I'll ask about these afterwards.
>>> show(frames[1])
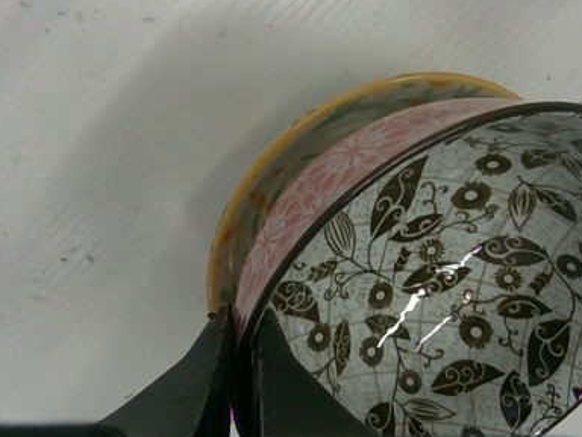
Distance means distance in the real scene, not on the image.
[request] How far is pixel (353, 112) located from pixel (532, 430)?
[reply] Approximately 105 millimeters
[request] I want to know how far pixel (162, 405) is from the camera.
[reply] Approximately 82 millimeters
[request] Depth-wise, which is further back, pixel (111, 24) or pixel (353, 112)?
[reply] Pixel (111, 24)
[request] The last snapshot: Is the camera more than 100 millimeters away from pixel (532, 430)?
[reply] Yes
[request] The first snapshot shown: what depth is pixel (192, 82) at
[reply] Approximately 192 millimeters
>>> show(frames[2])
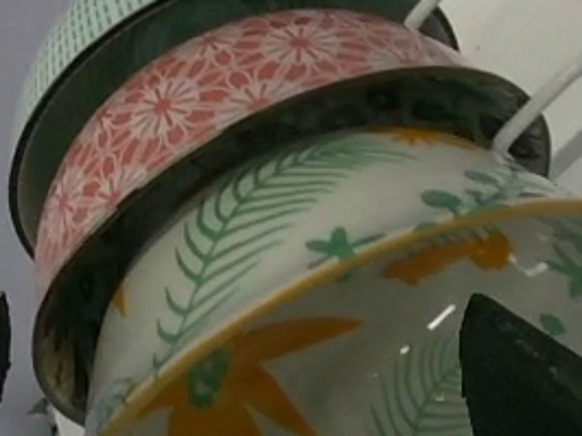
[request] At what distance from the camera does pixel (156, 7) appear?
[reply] Approximately 161 millimeters
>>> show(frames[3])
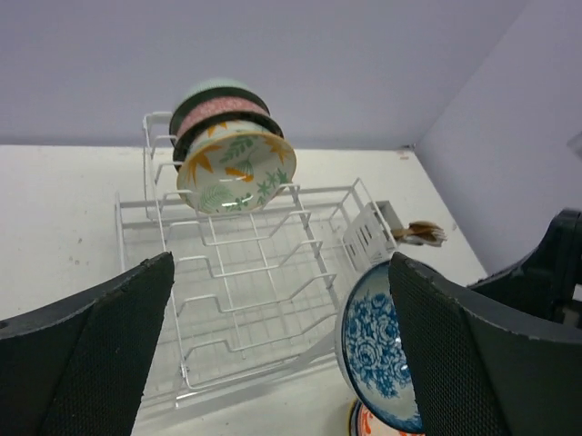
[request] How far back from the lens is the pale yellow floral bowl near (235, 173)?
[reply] Approximately 406 millimeters
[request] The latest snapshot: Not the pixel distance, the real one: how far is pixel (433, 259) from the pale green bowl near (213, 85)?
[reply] Approximately 601 millimeters
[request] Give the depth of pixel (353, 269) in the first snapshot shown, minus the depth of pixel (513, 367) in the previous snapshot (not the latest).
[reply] 51 millimeters
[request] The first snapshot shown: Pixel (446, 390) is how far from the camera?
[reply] Approximately 183 millimeters
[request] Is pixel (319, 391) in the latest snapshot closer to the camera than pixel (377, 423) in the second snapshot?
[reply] No
